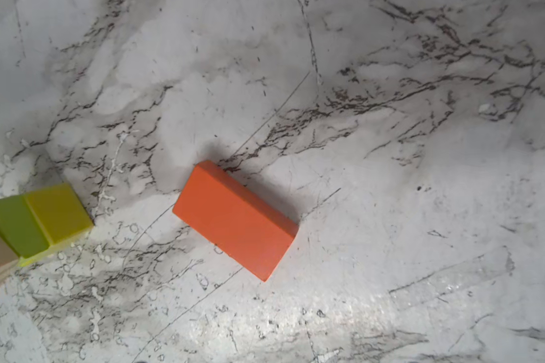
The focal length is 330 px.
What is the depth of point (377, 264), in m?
0.17
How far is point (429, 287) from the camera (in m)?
0.17
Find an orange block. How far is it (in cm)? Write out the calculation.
Pixel: (215, 206)
Edges: (186, 183), (283, 255)
Size in the image = √((283 − 186)² + (255 − 183)²) = 121 px
Actual size ≈ 5.9 cm
Depth = focal length × actual size ÷ size in the image = 330 × 5.9 ÷ 121 = 16.1 cm
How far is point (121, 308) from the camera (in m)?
0.21
